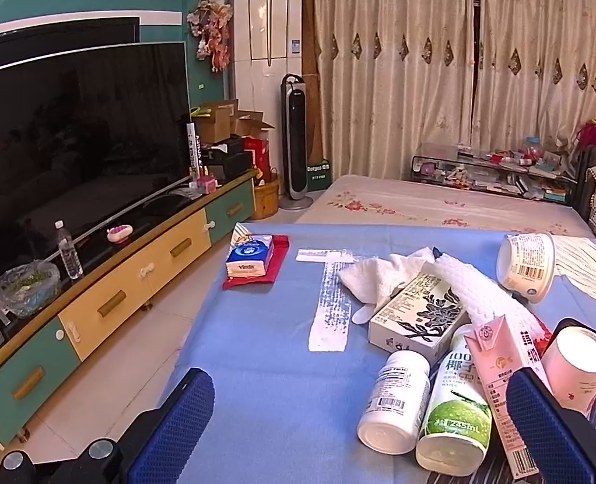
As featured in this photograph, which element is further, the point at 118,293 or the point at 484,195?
the point at 484,195

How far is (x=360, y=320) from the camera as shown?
391 mm

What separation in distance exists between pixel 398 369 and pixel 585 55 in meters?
3.024

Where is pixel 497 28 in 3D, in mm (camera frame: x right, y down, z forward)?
(1445, -1716, 2109)

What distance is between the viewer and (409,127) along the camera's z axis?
270.9cm

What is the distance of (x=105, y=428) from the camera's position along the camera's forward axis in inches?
40.32

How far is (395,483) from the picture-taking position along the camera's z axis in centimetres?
21.7

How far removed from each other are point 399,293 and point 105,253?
1375mm

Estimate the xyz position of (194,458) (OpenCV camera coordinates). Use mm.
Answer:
(-94, 175, 252)

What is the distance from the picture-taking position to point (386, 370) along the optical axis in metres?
0.273

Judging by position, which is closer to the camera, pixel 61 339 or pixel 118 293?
pixel 61 339

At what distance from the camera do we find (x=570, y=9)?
1709 millimetres

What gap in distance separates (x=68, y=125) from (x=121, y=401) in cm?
117.5

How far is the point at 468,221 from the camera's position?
1863mm

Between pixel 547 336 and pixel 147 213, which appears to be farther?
pixel 147 213

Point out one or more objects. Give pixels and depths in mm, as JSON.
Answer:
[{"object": "blue worktop", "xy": [271, 358], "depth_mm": 352}]

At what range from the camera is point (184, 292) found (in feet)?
5.681

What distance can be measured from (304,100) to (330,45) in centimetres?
70.4
